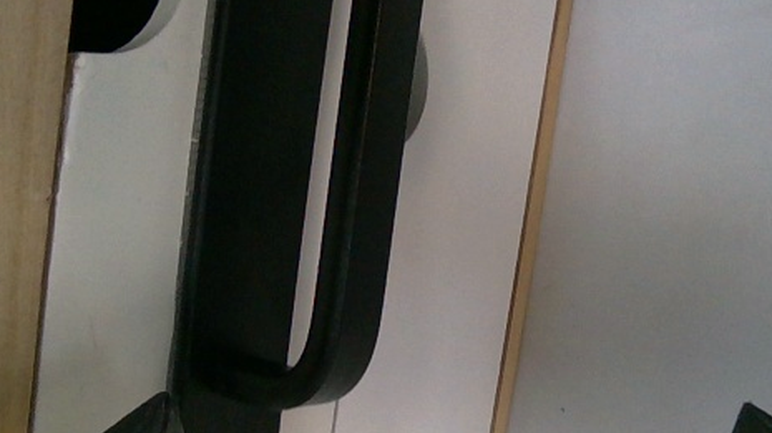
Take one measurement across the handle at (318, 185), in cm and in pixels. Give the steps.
True size ≈ 3.8 cm
Endpoints: (196, 171), (396, 195)
Size in the image = sqrt((396 - 196)^2 + (195 - 171)^2) = 201 px
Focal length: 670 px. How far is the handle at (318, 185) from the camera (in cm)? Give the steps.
Depth = focal length * true size / size in the image = 670 * 3.8 / 201 = 12.7 cm
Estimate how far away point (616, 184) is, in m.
0.25
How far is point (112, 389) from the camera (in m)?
0.12
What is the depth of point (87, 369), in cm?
11.5
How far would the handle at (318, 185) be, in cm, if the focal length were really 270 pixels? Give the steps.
Depth = focal length * true size / size in the image = 270 * 3.8 / 201 = 5.1 cm
